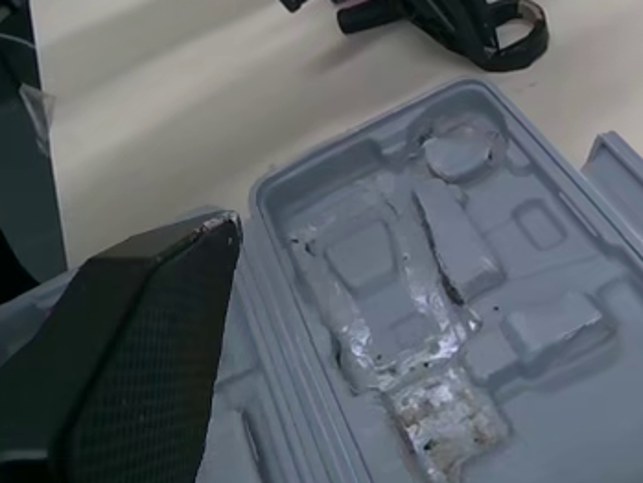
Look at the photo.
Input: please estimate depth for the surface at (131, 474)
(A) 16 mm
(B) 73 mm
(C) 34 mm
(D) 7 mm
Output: (B) 73 mm
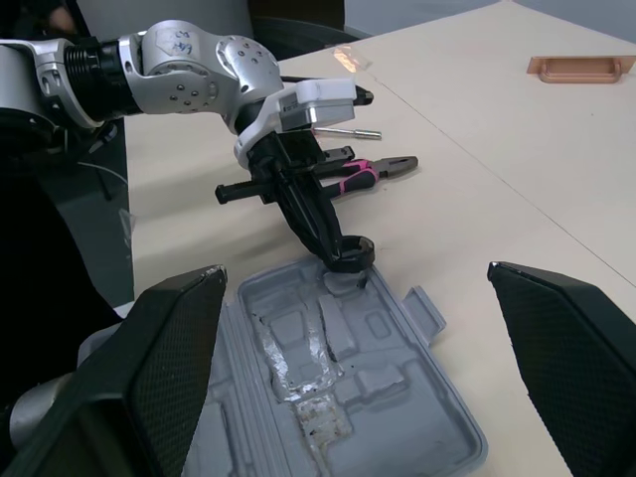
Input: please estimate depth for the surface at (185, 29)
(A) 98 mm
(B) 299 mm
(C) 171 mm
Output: (B) 299 mm
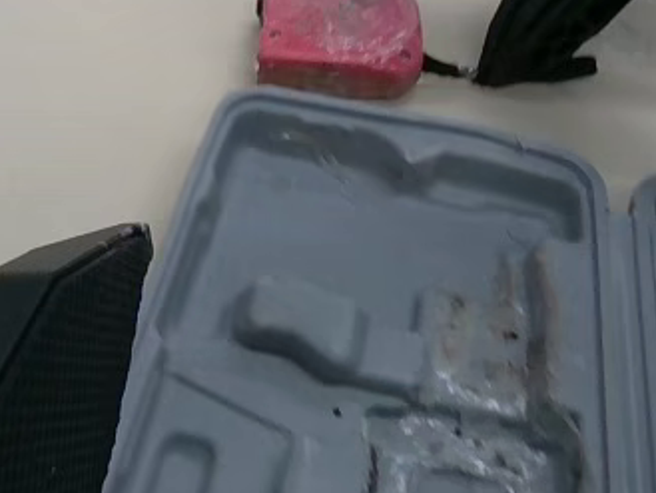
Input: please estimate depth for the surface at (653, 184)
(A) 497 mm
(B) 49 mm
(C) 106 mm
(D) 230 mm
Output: (D) 230 mm
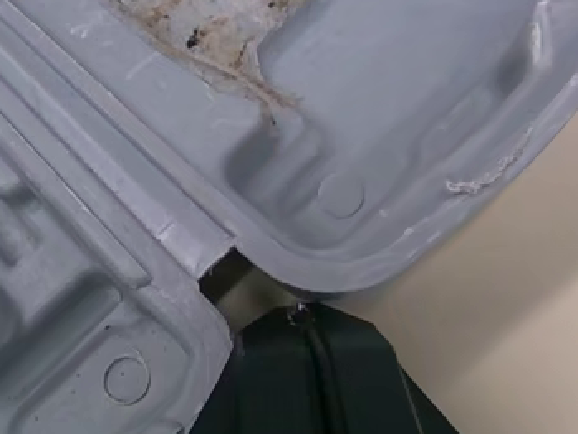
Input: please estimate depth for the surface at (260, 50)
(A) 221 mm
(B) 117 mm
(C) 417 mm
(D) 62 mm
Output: (B) 117 mm
